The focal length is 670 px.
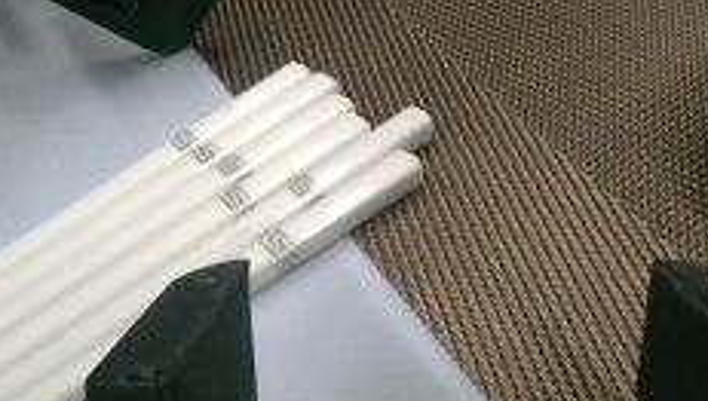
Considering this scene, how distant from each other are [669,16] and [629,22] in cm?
1.0

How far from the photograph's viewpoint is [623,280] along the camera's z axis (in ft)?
0.41

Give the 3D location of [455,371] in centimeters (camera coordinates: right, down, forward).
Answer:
(1.9, 3.2, 12.0)

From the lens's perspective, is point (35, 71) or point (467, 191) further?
point (35, 71)

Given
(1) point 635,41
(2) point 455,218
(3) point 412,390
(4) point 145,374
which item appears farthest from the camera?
(1) point 635,41

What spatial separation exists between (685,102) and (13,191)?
158mm

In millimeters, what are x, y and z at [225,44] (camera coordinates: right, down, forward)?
(-34, -41, 185)

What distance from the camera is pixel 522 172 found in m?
0.15

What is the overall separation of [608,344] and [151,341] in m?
0.09

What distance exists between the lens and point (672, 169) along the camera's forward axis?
14.2cm

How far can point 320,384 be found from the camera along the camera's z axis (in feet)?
0.40

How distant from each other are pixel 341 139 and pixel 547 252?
0.05m

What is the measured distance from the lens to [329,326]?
0.423 feet

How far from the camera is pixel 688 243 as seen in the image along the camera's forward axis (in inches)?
5.12

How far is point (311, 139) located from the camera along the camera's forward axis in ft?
0.49

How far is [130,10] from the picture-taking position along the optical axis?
0.542 ft

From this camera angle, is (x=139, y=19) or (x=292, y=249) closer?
(x=292, y=249)

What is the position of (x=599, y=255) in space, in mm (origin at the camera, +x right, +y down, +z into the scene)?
(49, 11, 131)

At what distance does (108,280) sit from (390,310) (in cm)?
5.6

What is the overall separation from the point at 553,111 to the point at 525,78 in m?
0.01

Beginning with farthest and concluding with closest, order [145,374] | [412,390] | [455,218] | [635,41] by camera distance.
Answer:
1. [635,41]
2. [455,218]
3. [412,390]
4. [145,374]

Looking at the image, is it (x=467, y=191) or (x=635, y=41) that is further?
(x=635, y=41)

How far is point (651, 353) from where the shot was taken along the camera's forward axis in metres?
0.09
